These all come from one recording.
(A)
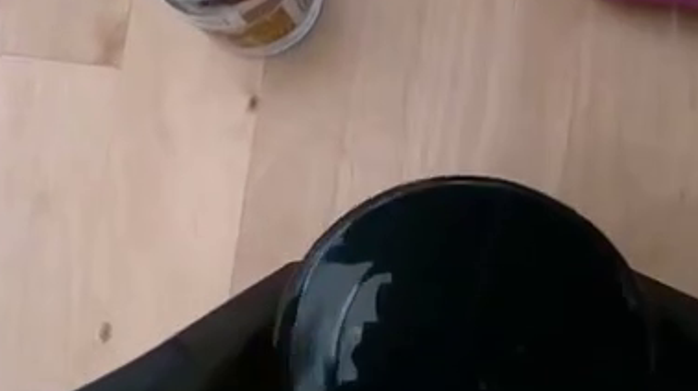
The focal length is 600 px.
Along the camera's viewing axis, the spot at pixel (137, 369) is 7 centimeters out.
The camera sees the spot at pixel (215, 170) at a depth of 19 centimeters.
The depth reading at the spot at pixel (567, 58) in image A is 17 centimeters.
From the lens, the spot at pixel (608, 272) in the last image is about 7 centimeters away.
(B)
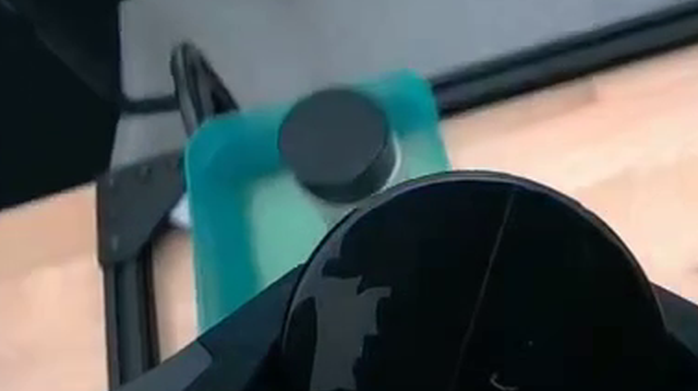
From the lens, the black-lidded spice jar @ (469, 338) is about 7 centimeters away.
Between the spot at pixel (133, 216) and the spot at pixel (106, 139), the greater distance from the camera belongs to the spot at pixel (106, 139).
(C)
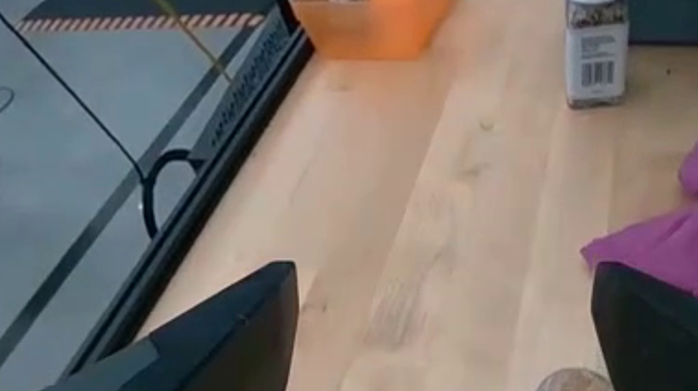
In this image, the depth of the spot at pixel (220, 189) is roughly 50 centimeters.
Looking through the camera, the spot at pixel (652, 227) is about 36 centimeters away.
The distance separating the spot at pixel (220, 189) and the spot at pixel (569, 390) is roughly 33 centimeters.
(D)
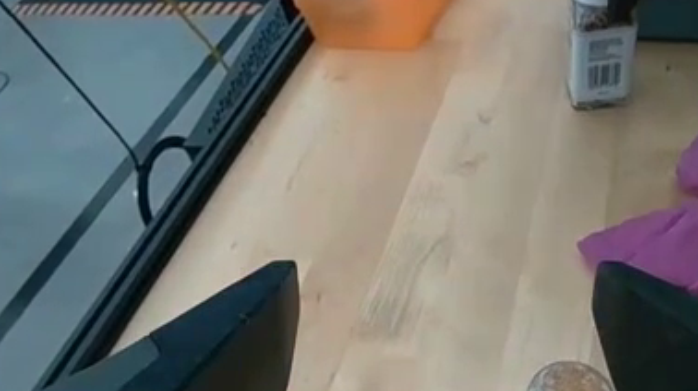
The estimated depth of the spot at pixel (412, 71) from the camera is 54 centimeters.
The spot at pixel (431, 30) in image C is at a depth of 58 centimeters.
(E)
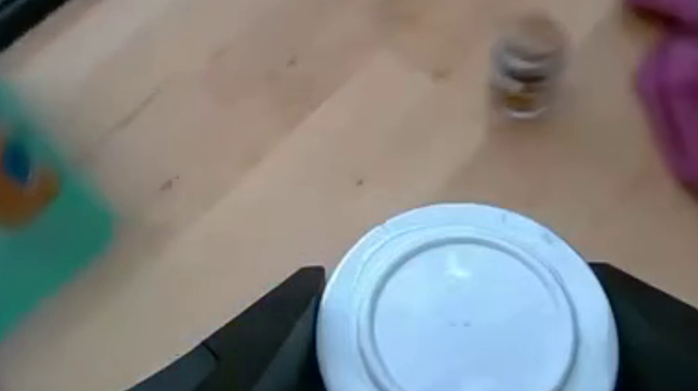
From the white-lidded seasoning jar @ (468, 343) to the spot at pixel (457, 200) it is 26 centimeters.
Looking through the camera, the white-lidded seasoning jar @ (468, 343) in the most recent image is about 8 centimeters away.
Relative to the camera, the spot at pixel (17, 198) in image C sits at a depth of 209 centimeters.
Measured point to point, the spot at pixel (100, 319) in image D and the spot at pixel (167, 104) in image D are 186 centimeters apart.
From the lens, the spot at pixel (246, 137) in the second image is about 32 centimeters away.
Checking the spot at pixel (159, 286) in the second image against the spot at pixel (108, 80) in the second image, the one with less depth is the spot at pixel (159, 286) in the second image.
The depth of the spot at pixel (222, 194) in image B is 33 centimeters.
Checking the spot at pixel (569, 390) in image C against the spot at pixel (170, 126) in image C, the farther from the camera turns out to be the spot at pixel (170, 126) in image C.
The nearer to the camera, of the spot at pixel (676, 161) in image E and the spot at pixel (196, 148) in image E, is the spot at pixel (676, 161) in image E.
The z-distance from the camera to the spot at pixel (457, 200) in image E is 34 centimeters.
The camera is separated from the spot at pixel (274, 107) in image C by 56 centimeters.
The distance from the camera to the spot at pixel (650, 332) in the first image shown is 8 centimeters.
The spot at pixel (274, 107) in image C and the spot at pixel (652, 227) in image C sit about 35 centimeters from each other.
